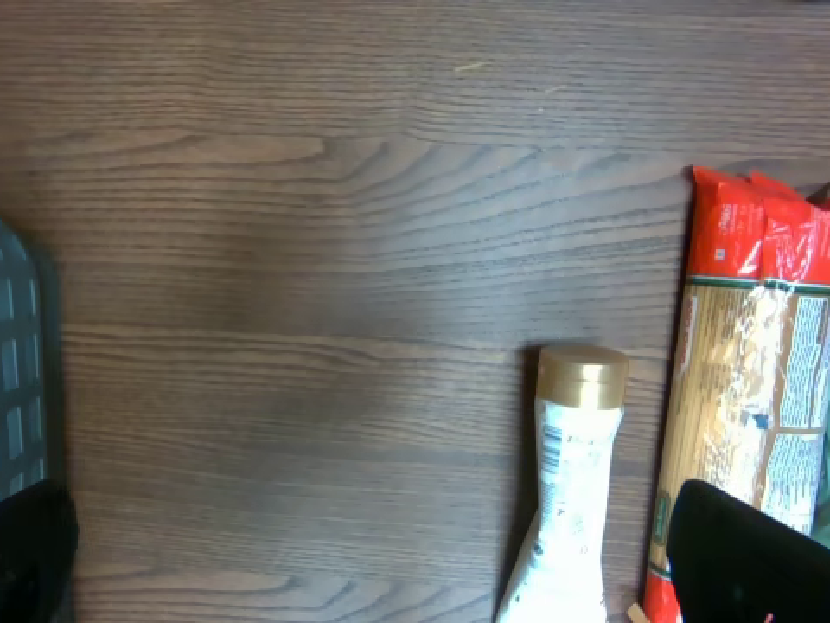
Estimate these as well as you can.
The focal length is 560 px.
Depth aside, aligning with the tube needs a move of 0.111 m right and 0.211 m down.
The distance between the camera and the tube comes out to 0.322 m.
